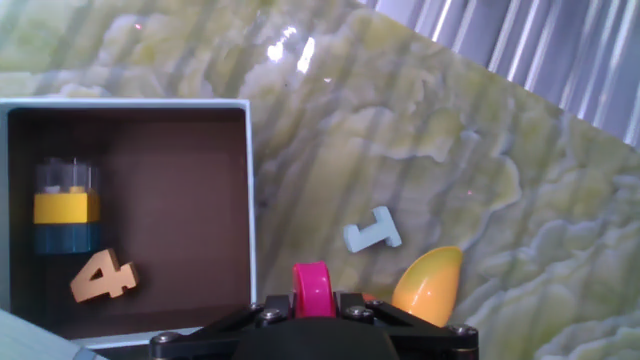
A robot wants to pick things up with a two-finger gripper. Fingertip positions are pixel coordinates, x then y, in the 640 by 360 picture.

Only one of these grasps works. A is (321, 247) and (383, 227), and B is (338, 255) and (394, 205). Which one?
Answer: B

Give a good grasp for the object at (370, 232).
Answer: [[358, 209], [376, 256]]

